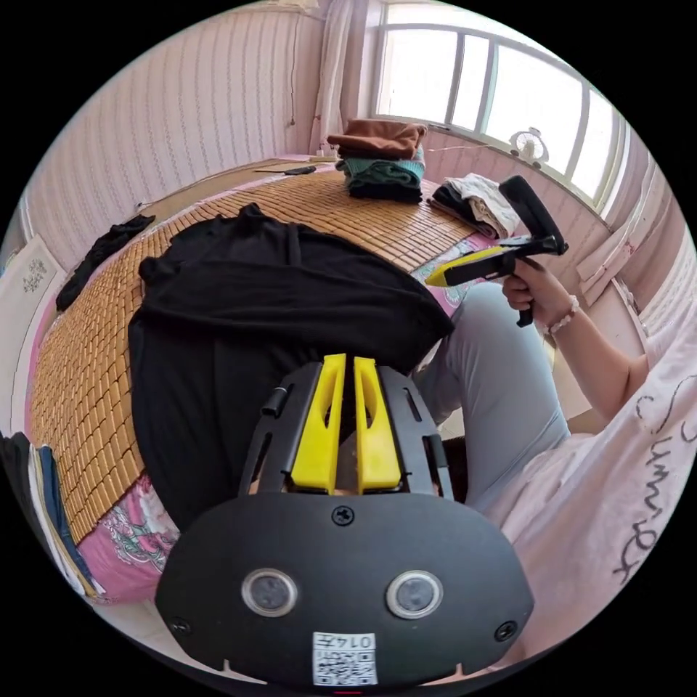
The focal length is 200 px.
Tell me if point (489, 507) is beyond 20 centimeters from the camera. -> Yes.
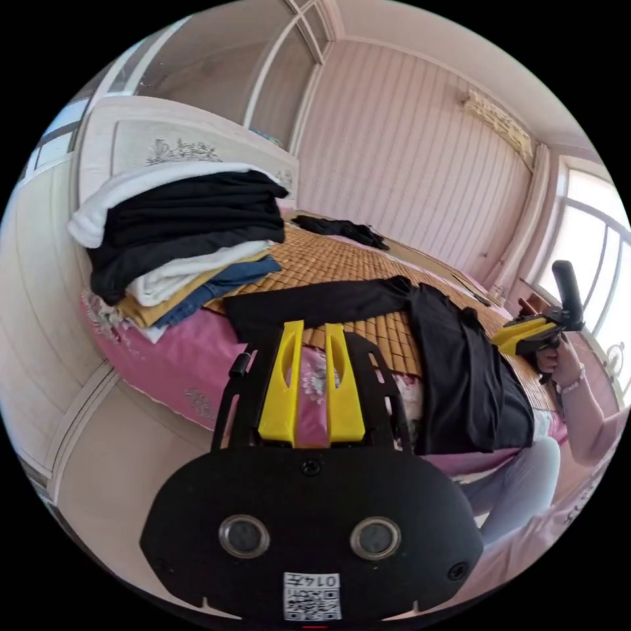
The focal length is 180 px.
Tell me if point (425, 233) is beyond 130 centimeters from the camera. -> Yes.
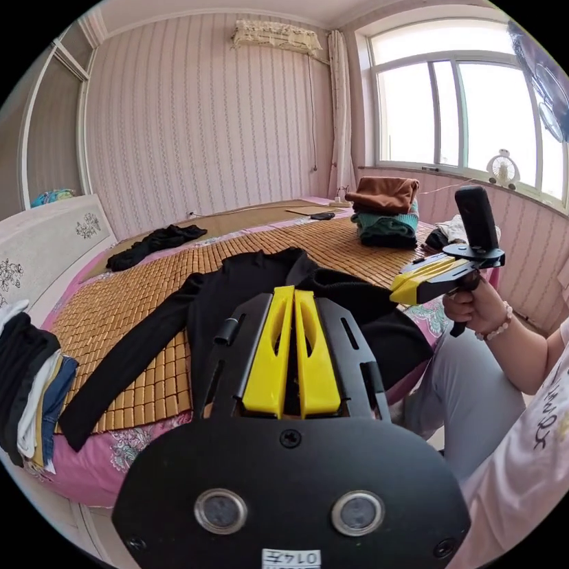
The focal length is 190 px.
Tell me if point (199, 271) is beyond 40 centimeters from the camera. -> Yes.
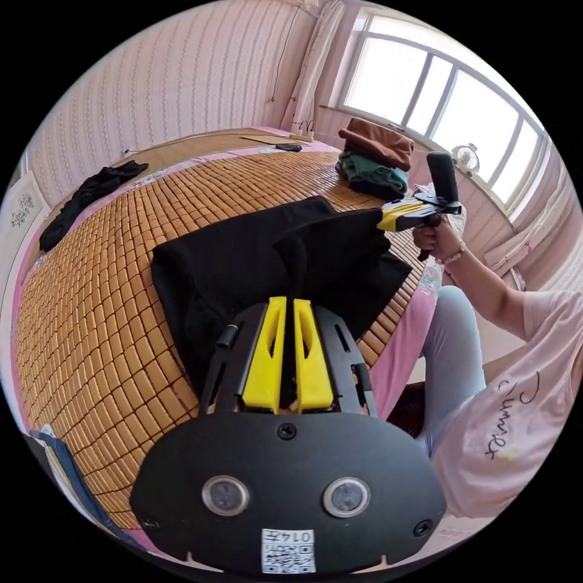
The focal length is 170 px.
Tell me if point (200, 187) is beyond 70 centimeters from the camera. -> No.
